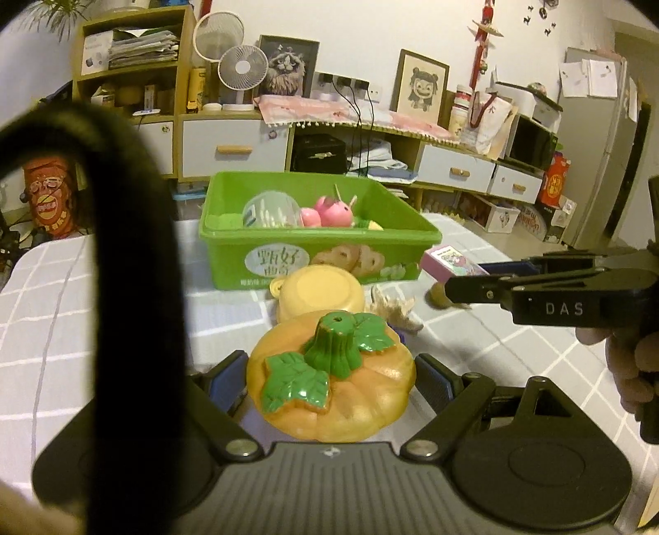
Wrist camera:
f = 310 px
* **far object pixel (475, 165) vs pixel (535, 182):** pixel (535, 182)
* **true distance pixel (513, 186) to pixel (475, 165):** 0.3 m
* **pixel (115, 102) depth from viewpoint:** 0.7 m
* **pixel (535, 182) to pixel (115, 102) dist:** 2.1 m
